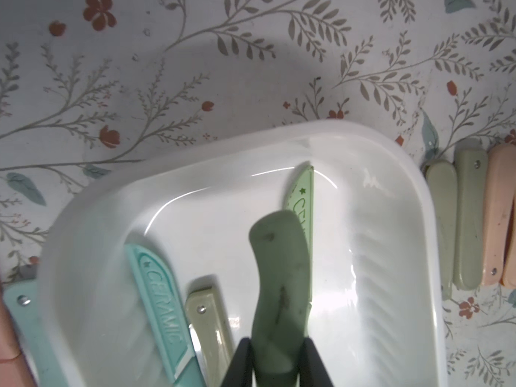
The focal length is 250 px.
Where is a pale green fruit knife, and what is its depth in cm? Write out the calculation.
Location: (278, 240)
Opposite edges: (253, 321), (305, 320)
Apparent size = √((305 - 253)² + (321 - 320)²) = 52 px
Actual size ≈ 1.9 cm
Distance from the camera = focal length · actual size / apparent size = 250 · 1.9 / 52 = 9.1 cm
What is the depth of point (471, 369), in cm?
21.5
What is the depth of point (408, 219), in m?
0.119
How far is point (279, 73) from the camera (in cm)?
15.1
